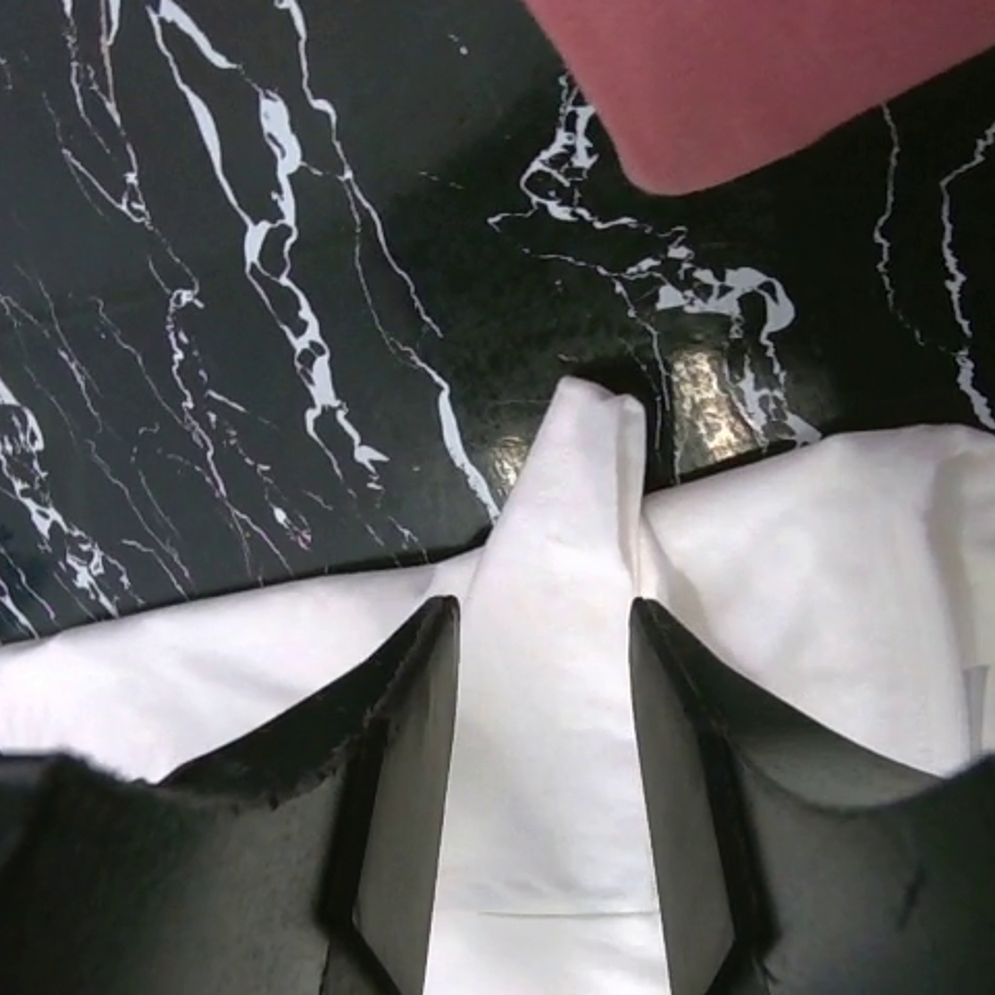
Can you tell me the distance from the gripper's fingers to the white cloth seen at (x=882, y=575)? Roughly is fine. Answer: around 9 centimetres
